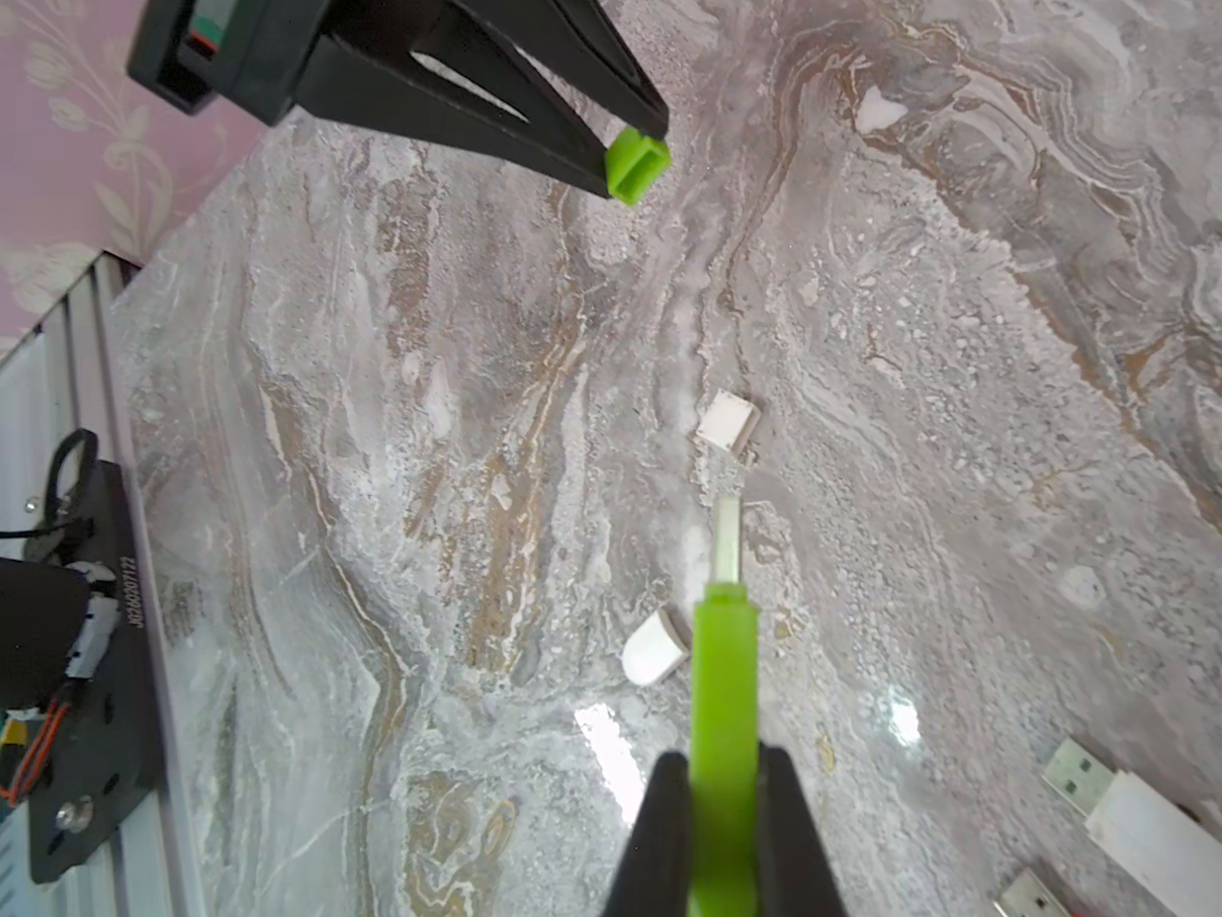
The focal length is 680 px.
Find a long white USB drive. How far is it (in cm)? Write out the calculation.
Position in the image: (1215, 893)
Edge pixels: (1152, 893), (1207, 832)
Size in pixels = √((1207 - 1152)² + (893 - 832)²) = 82 px
Physical size ≈ 1.7 cm
Depth = focal length × physical size / size in pixels = 680 × 1.7 / 82 = 14.1 cm
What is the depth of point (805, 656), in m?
0.205
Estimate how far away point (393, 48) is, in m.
0.153
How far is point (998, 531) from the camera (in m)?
0.195
